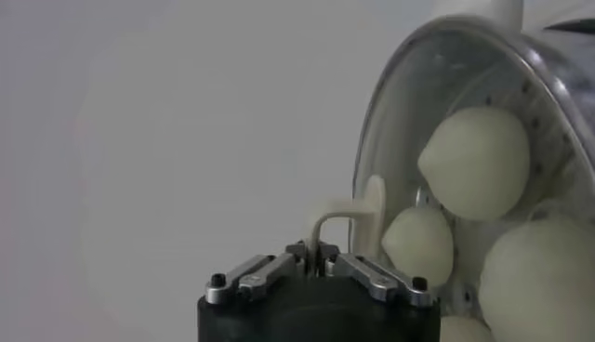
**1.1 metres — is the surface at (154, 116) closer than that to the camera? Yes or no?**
yes

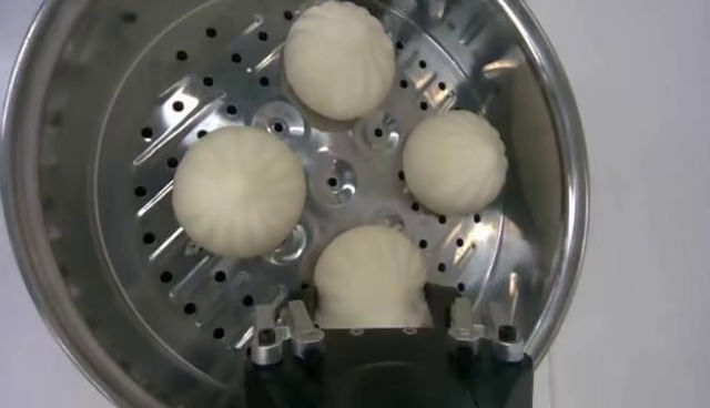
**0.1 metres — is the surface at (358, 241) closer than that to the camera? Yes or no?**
no

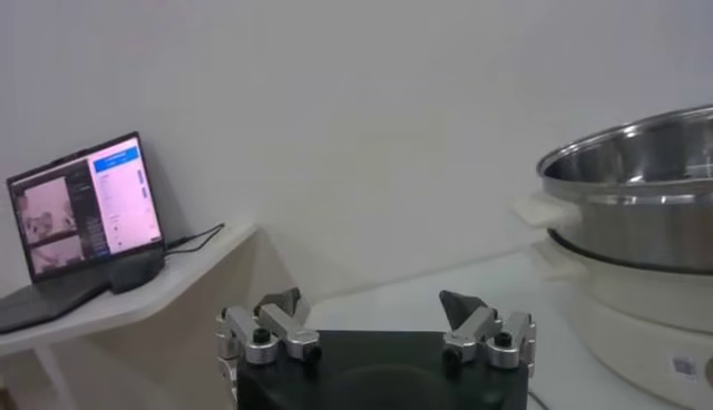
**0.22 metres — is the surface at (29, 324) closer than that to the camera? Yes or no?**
no

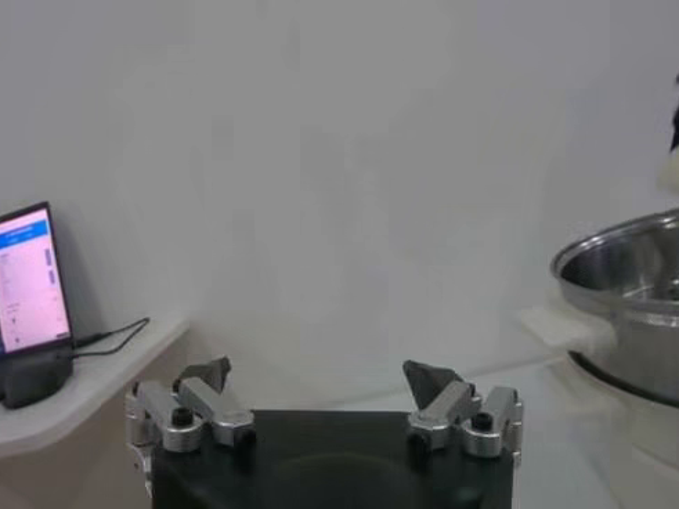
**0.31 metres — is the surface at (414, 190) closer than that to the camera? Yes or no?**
no

